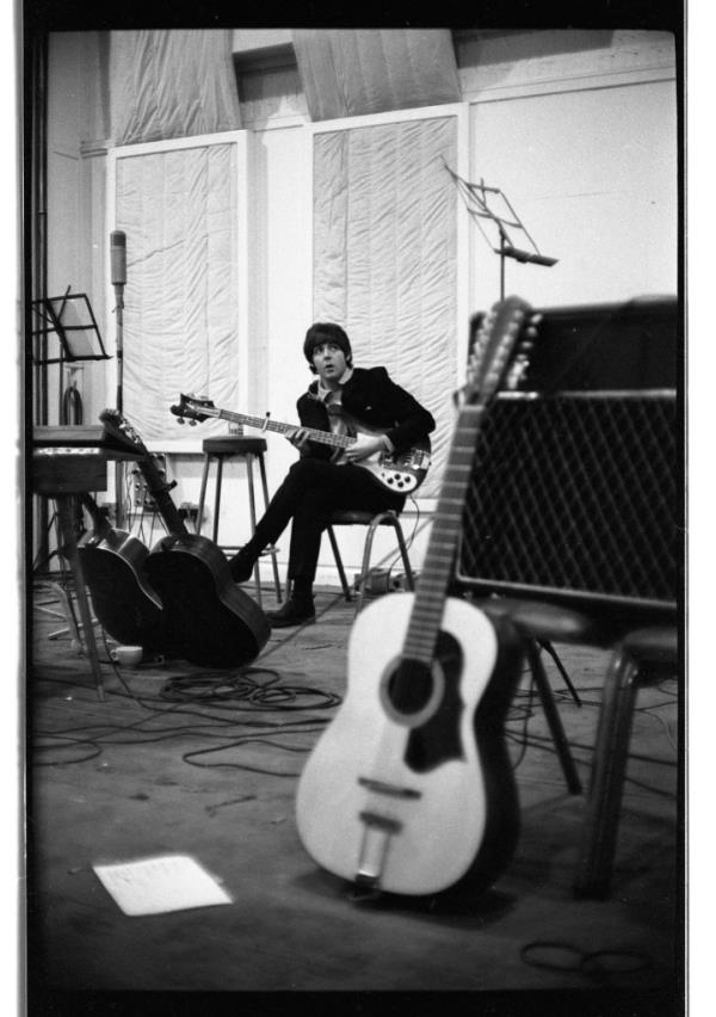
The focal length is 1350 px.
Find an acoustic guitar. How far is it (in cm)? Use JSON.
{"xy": [425, 703], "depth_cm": 236.7}
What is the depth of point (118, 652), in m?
2.728
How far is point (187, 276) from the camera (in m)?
2.686
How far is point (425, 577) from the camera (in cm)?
240.3
